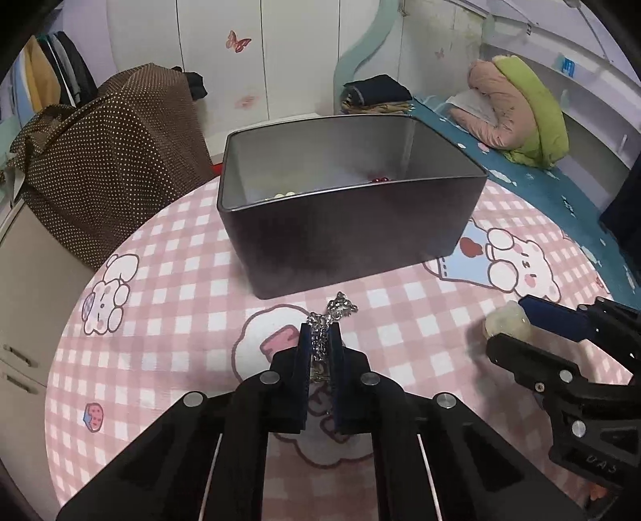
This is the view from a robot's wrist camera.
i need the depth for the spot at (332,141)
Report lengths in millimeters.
roughly 172 mm
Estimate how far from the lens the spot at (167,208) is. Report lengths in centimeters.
roughly 21.0 cm
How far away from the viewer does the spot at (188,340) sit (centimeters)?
roughly 13.1 cm
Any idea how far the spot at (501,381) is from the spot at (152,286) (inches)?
roughly 9.6 in
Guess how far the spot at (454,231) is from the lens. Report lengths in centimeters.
roughly 14.3 cm
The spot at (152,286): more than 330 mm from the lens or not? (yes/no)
no
